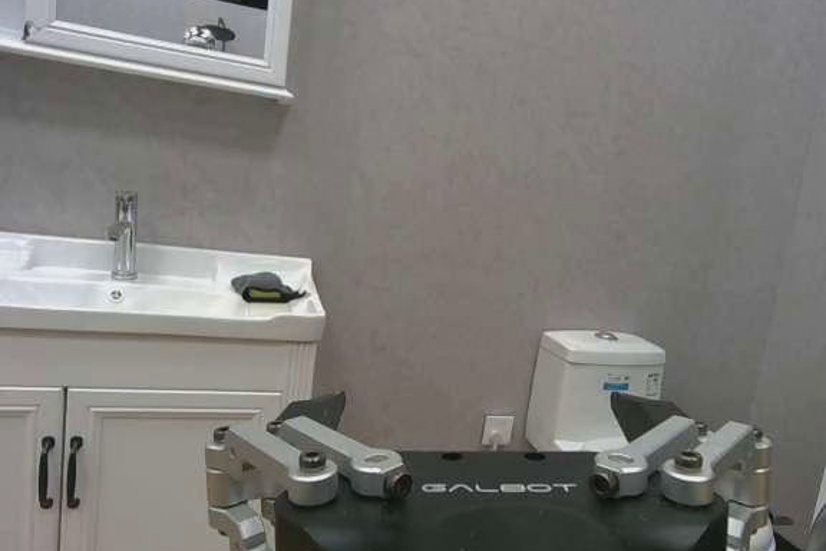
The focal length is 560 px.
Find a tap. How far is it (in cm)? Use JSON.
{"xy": [122, 233], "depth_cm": 120.9}
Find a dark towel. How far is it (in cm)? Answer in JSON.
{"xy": [263, 287], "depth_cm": 119.2}
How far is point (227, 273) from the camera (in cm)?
132.3
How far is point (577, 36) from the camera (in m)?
1.546
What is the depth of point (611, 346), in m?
1.571
